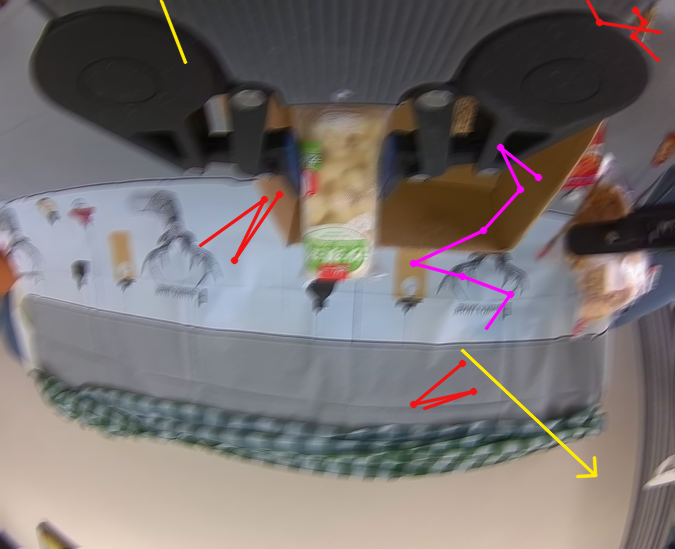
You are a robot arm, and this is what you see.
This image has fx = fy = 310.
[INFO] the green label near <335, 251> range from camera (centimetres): 15.7
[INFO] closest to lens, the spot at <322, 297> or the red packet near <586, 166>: red packet near <586, 166>
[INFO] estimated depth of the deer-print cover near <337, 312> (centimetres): 59.3
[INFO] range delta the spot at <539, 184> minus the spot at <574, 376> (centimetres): -26.2
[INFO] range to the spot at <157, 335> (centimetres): 60.1
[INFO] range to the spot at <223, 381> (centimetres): 59.3
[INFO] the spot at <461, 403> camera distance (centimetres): 56.0
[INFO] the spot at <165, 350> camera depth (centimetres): 60.0
